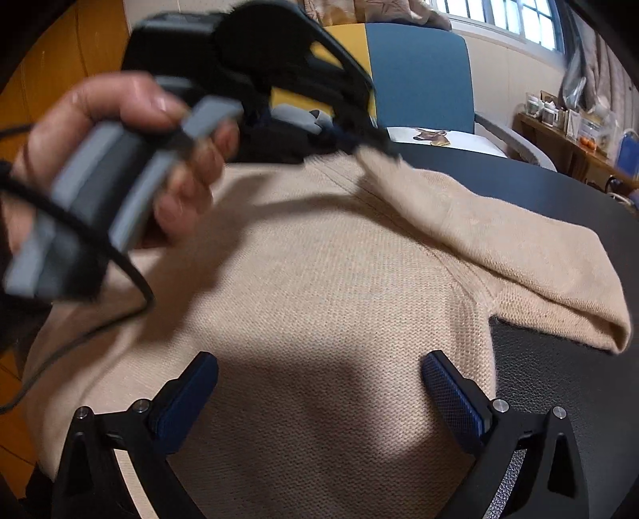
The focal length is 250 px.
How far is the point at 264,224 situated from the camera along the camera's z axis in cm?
19.2

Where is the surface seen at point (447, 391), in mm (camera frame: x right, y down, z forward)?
(49, 43, 77)

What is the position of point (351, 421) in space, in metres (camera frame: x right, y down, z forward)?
(0.014, 0.059, 0.088)

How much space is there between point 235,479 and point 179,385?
0.05 meters

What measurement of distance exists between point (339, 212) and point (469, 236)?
0.10 meters

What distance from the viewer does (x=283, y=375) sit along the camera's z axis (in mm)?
107

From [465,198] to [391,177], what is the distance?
8.2 cm

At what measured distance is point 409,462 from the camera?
71mm

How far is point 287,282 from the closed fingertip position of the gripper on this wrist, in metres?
0.04

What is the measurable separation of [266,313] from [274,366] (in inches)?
1.30

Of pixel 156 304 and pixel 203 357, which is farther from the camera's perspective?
pixel 156 304

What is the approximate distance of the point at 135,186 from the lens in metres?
0.07

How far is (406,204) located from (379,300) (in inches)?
2.91

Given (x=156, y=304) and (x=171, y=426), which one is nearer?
(x=171, y=426)

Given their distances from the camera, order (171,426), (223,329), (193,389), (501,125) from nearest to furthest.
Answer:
(171,426) → (193,389) → (223,329) → (501,125)

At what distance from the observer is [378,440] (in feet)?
0.26

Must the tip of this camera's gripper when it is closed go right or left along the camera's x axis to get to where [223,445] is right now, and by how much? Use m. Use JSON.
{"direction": "left", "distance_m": 0.043}

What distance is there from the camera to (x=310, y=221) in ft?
0.61

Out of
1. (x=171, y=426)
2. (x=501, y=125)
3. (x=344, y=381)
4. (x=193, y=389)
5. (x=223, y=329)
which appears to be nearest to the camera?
(x=171, y=426)

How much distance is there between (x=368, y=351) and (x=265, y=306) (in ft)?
0.20

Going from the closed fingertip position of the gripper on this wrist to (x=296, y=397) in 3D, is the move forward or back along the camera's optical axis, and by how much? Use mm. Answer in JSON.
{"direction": "back", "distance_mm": 30}

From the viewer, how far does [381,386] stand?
97 millimetres

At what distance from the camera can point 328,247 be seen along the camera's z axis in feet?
0.54

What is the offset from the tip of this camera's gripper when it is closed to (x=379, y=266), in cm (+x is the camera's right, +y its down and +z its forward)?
(3.6, -4.4, 1.6)

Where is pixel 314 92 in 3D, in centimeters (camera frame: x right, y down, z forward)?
(-0.2, -11.3, 11.8)

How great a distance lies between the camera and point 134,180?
0.07 m

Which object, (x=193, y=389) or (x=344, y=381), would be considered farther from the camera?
(x=344, y=381)
